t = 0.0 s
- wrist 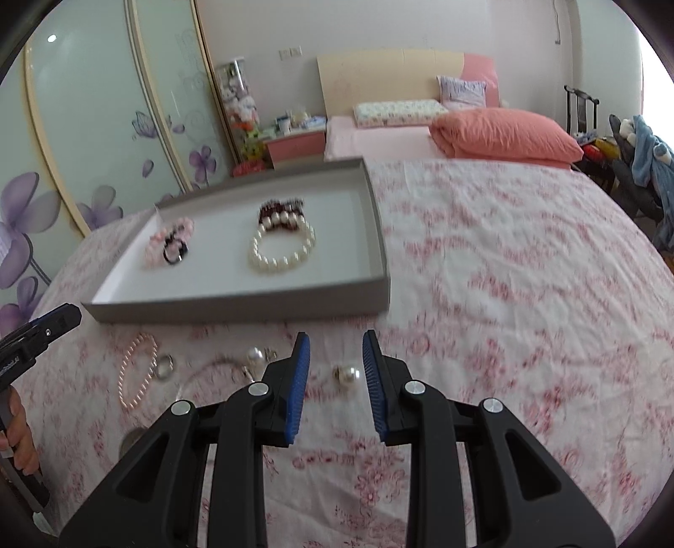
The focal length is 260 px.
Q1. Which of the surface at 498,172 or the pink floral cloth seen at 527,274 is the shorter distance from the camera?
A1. The pink floral cloth seen at 527,274.

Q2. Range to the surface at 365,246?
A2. 8.8 inches.

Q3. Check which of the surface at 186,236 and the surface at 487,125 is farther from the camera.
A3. The surface at 487,125.

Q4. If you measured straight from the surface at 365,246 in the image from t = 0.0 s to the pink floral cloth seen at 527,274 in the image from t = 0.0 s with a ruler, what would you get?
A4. 5.7 inches.

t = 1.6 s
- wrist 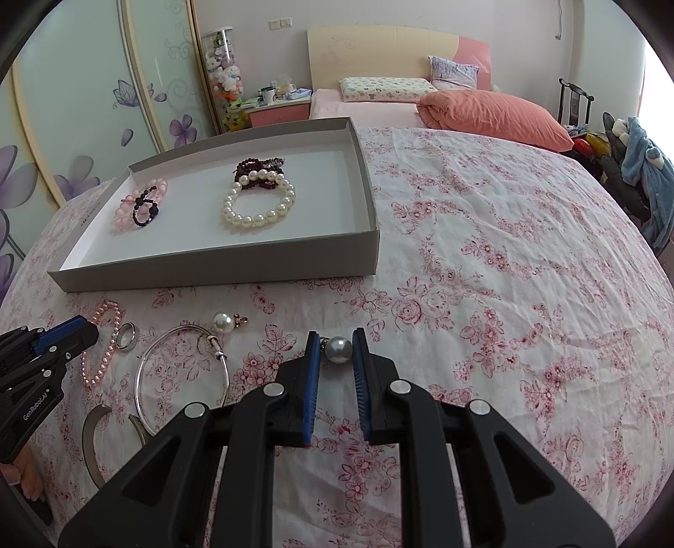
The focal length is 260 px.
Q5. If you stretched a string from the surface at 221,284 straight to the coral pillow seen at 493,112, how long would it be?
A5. 45.8 inches.

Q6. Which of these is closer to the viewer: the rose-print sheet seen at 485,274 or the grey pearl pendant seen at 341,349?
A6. The grey pearl pendant.

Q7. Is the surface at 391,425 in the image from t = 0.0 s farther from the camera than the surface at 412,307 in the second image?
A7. No.

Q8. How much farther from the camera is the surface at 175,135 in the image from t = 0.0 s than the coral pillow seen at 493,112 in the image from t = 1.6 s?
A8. 19.0 inches.

